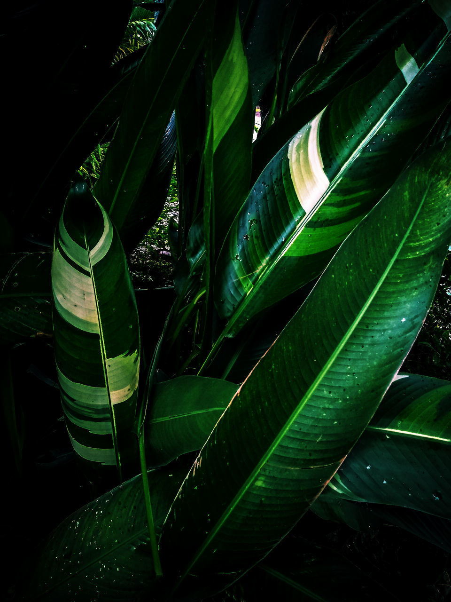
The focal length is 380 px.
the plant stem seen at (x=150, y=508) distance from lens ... 51.7 cm
